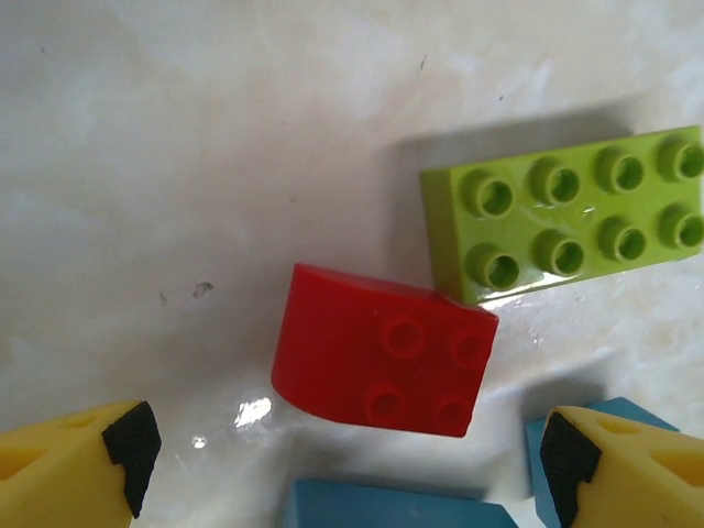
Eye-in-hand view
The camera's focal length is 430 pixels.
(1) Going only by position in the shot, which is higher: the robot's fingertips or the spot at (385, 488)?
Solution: the robot's fingertips
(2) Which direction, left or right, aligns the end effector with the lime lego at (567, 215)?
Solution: right
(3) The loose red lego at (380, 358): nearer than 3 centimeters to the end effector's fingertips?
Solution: yep
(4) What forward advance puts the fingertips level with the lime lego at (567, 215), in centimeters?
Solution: 2.6
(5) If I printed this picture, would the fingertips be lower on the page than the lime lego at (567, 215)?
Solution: yep
